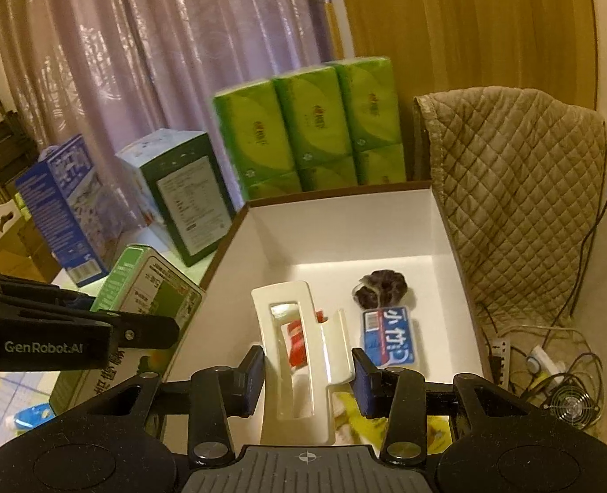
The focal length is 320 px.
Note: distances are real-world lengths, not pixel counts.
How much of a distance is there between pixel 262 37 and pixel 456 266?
1288 millimetres

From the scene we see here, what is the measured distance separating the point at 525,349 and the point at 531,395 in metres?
0.131

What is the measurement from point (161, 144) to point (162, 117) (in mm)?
1009

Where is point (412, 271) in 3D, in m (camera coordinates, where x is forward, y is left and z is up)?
(0.434, -0.149, -0.032)

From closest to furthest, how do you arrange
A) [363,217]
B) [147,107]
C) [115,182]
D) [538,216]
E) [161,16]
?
[363,217] → [538,216] → [161,16] → [147,107] → [115,182]

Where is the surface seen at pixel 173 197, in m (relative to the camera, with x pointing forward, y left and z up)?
(0.500, 0.207, 0.082)

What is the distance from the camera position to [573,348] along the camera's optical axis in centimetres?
56.0

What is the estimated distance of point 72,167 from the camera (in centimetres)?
56.1

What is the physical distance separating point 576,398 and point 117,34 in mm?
2011

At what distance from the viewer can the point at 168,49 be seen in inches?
46.79

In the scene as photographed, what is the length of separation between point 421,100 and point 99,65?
1535mm

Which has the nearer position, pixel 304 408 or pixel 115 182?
pixel 304 408

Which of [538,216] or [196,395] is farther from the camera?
[538,216]

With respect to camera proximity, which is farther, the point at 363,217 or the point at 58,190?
the point at 58,190

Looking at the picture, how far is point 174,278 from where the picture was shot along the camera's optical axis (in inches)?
7.56

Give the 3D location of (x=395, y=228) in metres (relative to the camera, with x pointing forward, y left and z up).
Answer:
(0.432, -0.122, 0.025)

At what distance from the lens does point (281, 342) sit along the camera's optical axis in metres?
0.141

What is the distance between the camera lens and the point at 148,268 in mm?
175

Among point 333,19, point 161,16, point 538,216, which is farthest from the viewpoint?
point 161,16

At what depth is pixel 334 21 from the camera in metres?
0.725

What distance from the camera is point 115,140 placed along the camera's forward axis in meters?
1.447

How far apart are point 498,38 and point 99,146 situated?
176.8 centimetres

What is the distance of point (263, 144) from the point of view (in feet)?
1.409
